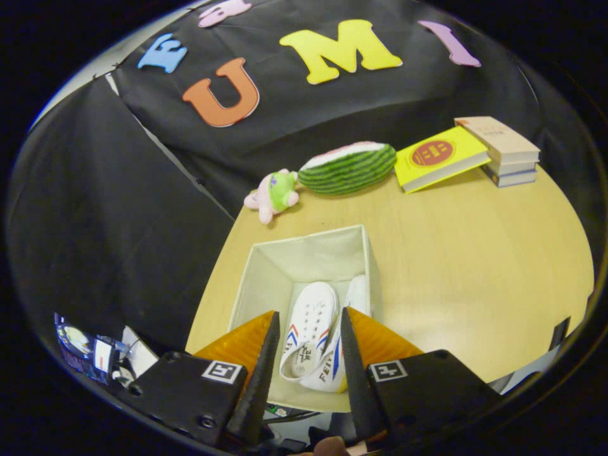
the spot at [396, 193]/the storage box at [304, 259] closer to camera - The storage box at [304, 259]
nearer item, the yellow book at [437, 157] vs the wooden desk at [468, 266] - The wooden desk
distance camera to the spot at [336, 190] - 56 cm
